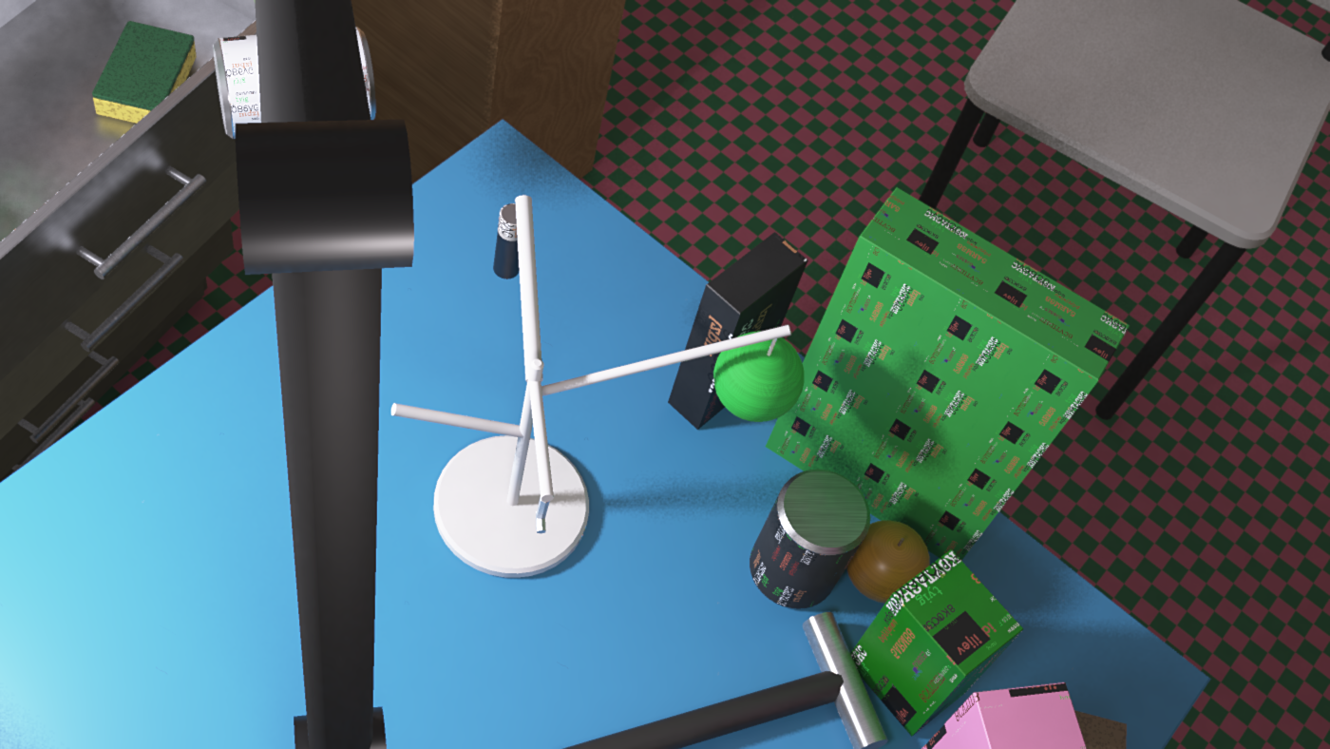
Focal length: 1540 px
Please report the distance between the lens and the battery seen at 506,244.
1175 millimeters
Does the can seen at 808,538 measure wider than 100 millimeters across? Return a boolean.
False
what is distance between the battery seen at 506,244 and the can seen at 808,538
321 millimeters
